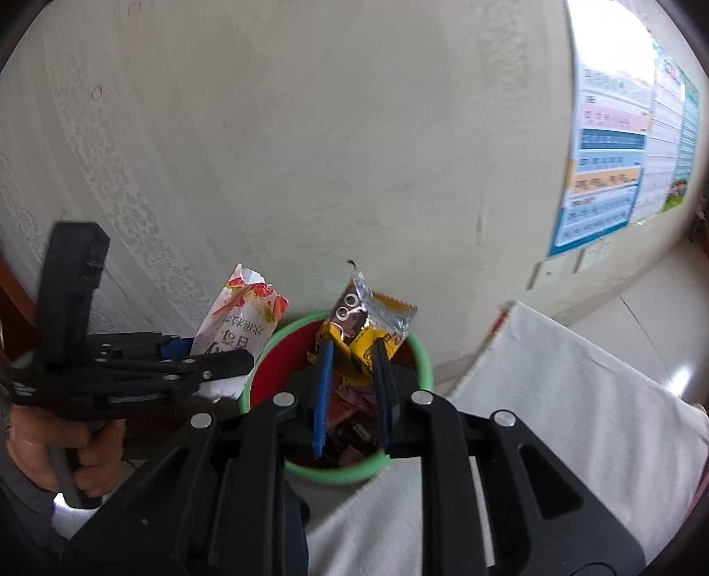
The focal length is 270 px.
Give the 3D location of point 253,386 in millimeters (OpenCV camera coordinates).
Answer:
(-138, 151, 341)

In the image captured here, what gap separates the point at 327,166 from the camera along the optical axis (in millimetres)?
287

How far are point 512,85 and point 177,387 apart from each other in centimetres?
43.8

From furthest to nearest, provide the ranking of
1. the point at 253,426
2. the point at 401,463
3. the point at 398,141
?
the point at 398,141
the point at 401,463
the point at 253,426

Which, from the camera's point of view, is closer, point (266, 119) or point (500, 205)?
point (266, 119)

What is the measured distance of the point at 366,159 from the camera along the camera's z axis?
0.948 ft

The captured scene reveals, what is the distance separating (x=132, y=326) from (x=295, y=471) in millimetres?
411

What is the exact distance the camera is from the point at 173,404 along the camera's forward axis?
0.112m

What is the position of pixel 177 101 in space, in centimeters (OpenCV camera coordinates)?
(-18.4, -18.5, 19.7)

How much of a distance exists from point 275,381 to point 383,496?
238 millimetres

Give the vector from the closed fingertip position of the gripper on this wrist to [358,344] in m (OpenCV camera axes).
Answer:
(0.002, -0.004, 0.001)

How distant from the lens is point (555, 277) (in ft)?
1.706

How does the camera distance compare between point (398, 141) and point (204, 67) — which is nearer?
point (204, 67)

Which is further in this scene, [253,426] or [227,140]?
[227,140]

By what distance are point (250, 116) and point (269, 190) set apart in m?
0.091

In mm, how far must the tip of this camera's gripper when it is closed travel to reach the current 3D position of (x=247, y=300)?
105

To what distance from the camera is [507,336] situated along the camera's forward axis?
32.2cm

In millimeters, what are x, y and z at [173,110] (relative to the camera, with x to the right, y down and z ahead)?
(-191, -178, 202)

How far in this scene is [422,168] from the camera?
306 millimetres

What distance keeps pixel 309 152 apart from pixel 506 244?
356 millimetres

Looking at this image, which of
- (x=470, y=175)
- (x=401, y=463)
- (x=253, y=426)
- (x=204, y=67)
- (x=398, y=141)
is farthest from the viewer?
(x=470, y=175)

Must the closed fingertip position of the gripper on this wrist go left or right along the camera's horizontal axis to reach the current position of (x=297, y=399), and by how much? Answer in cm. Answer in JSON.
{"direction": "left", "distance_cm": 1.8}

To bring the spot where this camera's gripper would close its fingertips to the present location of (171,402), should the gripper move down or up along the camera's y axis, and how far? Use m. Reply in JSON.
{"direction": "down", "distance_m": 0.030}

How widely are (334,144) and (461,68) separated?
6.89 inches

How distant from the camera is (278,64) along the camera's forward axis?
20.0 centimetres

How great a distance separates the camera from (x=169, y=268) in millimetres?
333

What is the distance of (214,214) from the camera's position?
29.8cm
